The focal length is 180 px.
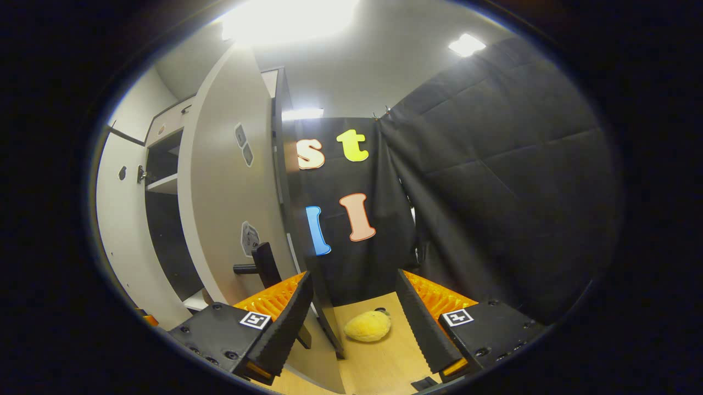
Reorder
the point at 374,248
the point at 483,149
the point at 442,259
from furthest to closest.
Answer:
the point at 374,248
the point at 442,259
the point at 483,149

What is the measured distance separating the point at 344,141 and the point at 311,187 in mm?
439

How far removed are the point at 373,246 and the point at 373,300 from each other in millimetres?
372

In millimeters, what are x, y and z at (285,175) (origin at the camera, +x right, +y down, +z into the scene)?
(-122, -55, 303)

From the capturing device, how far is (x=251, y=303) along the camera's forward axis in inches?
3.18

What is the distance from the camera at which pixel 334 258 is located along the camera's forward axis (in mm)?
898

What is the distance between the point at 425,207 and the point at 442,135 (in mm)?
443

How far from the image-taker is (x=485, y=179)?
1.790ft

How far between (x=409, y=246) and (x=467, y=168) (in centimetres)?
62.1

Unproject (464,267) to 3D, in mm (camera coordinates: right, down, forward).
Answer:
(546, 368, 662)

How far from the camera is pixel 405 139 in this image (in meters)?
0.96

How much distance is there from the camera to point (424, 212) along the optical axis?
90.3 cm

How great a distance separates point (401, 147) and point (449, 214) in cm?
54.0

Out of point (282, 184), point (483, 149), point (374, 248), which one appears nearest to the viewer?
point (282, 184)

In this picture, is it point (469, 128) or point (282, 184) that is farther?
point (469, 128)

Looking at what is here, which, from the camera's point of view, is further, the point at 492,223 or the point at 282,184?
the point at 492,223

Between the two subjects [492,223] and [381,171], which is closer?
[492,223]

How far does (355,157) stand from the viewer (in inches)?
42.71

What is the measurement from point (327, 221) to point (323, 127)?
27.86 inches

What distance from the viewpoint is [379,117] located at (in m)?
1.28

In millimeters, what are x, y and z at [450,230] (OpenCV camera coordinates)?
(484, 163, 747)

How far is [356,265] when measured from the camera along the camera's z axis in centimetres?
93.8

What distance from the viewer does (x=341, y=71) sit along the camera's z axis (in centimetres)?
163.6
